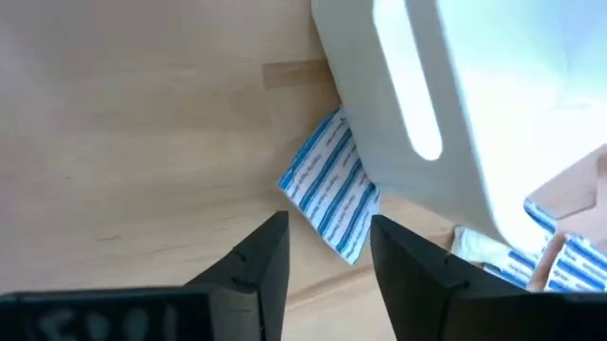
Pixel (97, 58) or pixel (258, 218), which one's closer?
Pixel (97, 58).
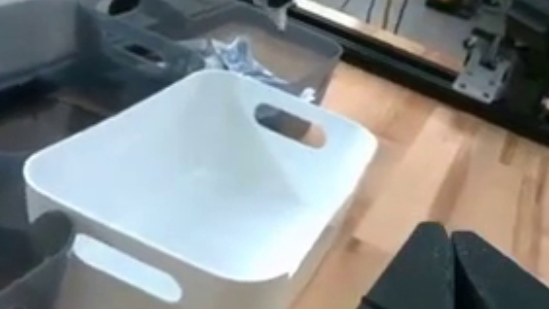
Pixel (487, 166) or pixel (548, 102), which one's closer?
Pixel (487, 166).
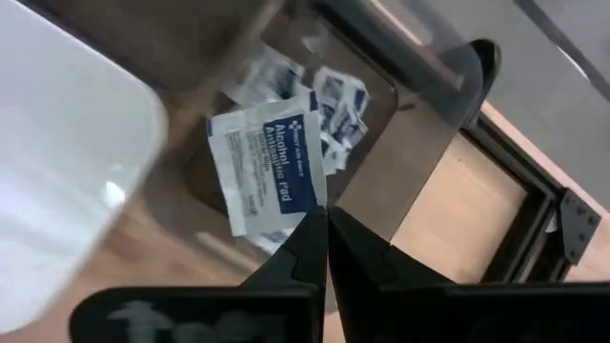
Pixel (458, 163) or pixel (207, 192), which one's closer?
Pixel (207, 192).
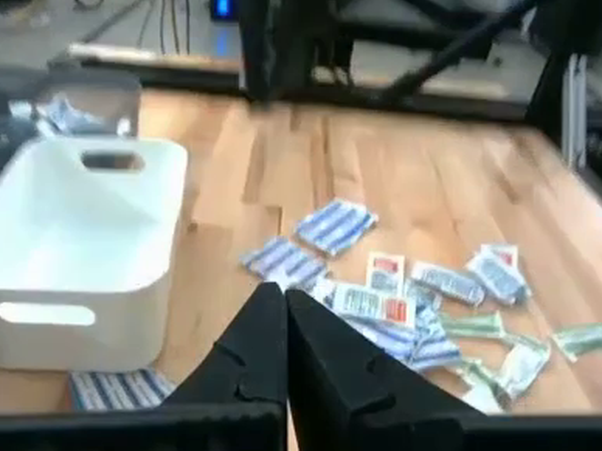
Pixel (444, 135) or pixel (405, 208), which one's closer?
Pixel (405, 208).
